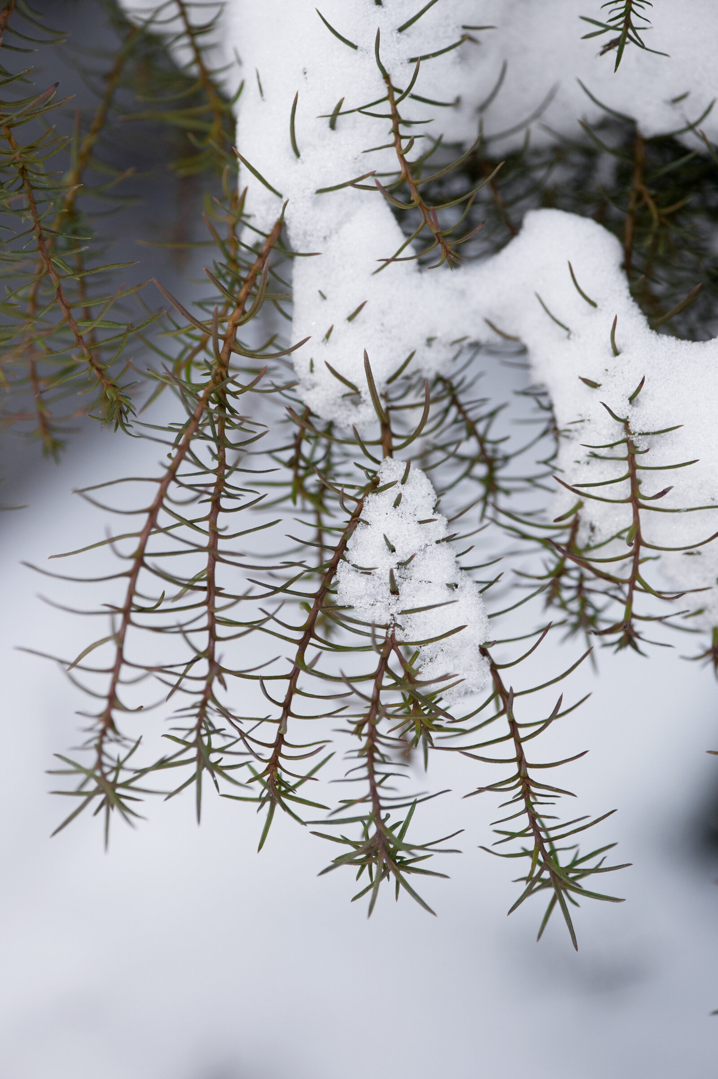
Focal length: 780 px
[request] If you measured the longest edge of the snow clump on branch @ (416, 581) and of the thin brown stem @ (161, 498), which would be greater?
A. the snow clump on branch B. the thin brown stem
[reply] B
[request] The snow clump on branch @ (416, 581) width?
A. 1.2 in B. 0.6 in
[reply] A
